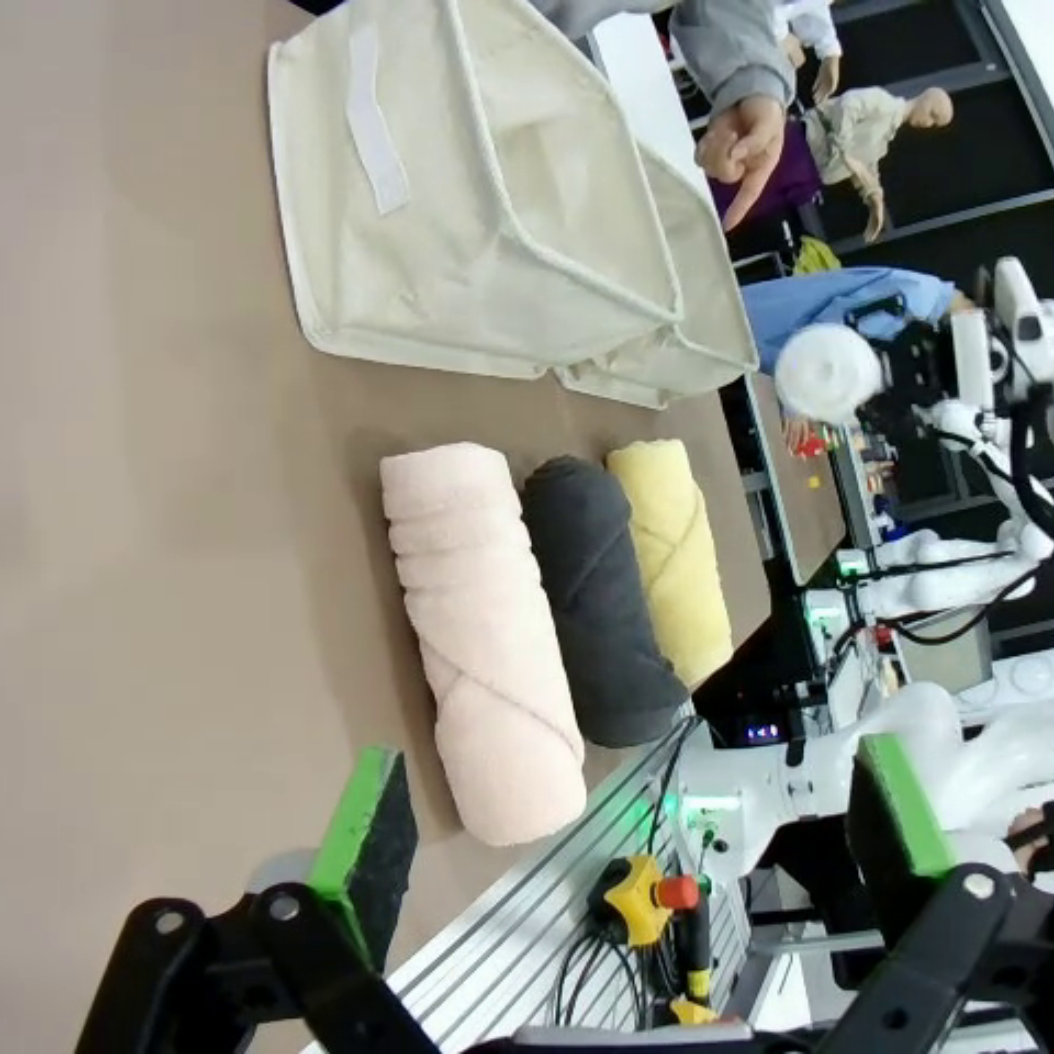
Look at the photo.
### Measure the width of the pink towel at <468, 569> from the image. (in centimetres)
About 7.3 centimetres.

